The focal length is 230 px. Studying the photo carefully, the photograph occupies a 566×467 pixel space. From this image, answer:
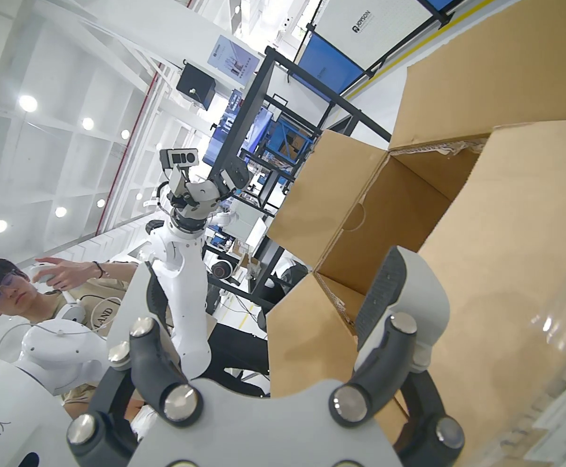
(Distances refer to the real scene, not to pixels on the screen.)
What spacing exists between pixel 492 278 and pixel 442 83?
0.243m

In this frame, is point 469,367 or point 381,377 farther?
point 469,367

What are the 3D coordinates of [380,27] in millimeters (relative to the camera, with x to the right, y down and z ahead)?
(1080, -2266, 2447)

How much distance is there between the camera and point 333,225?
1.324 ft

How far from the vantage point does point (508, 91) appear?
187 mm

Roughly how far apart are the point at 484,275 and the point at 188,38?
447.5 centimetres

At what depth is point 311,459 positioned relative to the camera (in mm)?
50

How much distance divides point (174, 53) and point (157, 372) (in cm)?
448.9

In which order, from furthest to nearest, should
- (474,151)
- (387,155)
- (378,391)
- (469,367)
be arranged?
(387,155), (474,151), (469,367), (378,391)

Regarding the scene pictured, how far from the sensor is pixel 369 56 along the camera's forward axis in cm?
288.2

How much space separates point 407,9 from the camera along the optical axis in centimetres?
210.3

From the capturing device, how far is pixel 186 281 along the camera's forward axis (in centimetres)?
46.7

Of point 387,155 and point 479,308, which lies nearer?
point 479,308

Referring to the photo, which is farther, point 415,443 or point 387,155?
point 387,155

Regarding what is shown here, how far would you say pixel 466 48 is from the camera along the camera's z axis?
235 mm

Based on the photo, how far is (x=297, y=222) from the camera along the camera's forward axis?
0.439 metres

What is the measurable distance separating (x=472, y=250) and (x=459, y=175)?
0.181m

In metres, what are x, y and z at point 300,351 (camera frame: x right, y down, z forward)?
(0.021, 0.155, 0.288)

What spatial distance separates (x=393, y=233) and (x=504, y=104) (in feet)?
0.817

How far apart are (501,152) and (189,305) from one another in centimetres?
54.3

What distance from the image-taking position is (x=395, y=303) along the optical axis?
7.7 centimetres

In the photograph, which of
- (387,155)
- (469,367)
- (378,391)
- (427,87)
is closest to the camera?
(378,391)

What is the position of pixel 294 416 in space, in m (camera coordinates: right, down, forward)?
(0.003, 0.046, 0.055)
